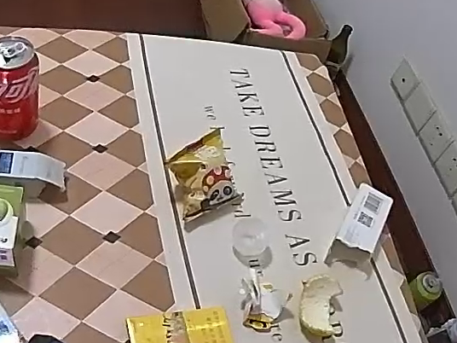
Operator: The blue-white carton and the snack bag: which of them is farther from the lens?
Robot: the snack bag
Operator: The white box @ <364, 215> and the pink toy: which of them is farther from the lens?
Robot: the pink toy
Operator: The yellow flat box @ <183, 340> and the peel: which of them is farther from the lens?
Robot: the peel
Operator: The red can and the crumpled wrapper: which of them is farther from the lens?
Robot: the crumpled wrapper
